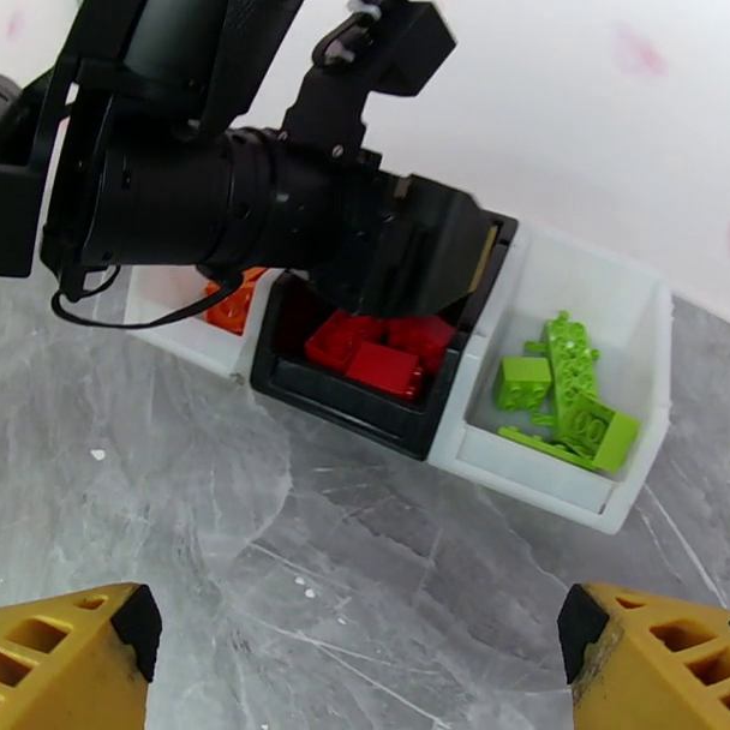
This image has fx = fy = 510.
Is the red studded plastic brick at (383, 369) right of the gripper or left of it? Right.
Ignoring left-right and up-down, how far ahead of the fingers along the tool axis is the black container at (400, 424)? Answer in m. 0.18 m.
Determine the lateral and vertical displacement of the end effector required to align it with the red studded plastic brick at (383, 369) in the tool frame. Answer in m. Right: 0.02 m, then down: 0.06 m.
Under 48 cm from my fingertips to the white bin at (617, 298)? Yep.
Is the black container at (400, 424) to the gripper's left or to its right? Right.
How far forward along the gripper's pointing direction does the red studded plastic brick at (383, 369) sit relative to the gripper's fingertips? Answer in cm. 22 cm.
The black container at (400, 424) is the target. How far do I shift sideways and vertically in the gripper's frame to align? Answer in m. Right: 0.02 m, then down: 0.07 m.
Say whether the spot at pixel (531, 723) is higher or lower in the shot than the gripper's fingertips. Lower.
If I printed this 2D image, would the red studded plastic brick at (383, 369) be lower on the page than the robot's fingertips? Nope.
